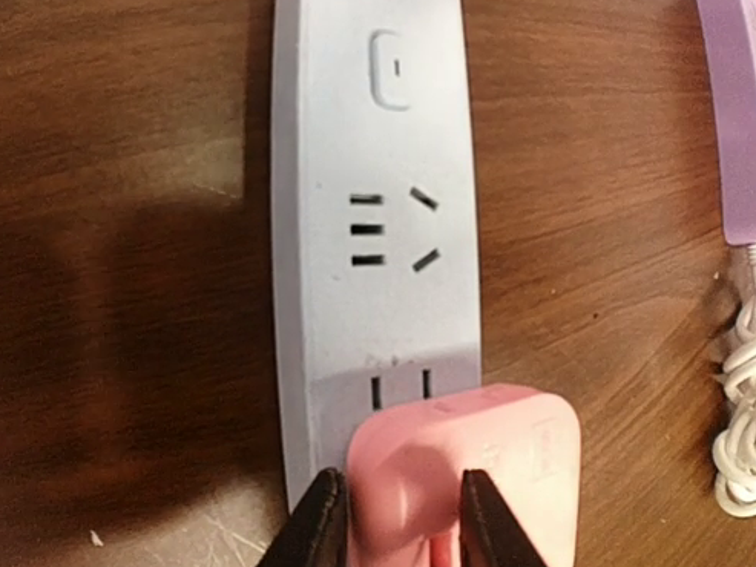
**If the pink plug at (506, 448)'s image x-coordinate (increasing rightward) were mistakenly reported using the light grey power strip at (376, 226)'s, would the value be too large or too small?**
too small

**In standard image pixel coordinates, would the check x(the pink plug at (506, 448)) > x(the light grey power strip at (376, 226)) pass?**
yes

